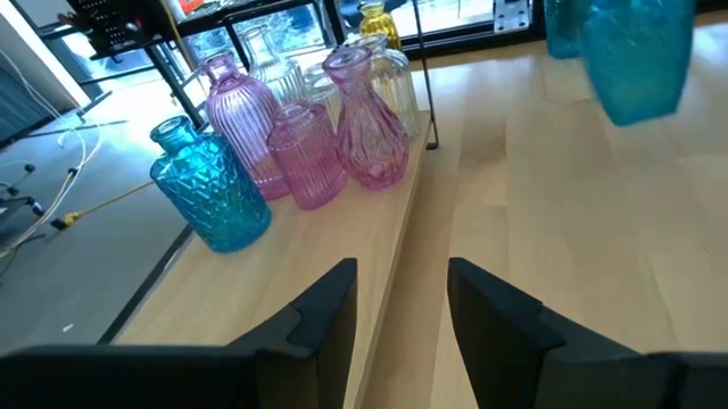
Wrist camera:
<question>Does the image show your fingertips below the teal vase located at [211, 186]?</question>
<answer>Yes.</answer>
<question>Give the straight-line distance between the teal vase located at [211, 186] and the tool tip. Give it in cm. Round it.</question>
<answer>21 cm.</answer>
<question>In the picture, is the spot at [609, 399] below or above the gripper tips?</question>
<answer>Below.</answer>
